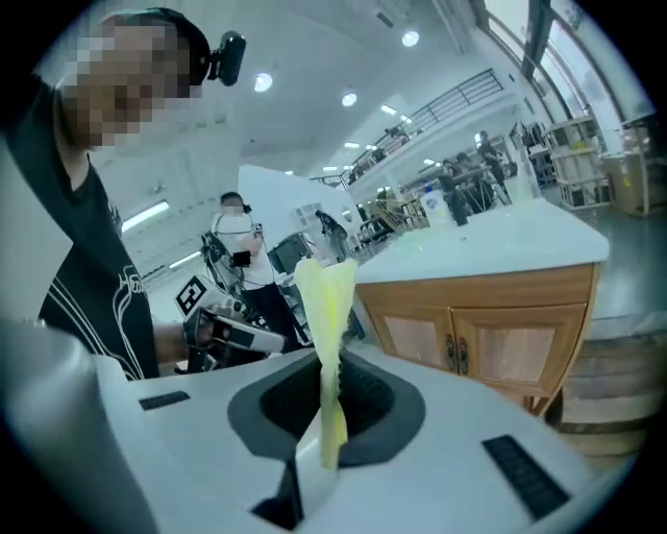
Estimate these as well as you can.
Input: So which is further, point (461, 215) or point (262, 285)?
Output: Point (262, 285).
Input: Find the distance between point (401, 244) and the camera. Use centimeters.
Output: 60.4 centimeters.
Input: What is the direct line distance between point (262, 285) and point (403, 156)? Use centimeters.
Output: 629.0 centimeters.
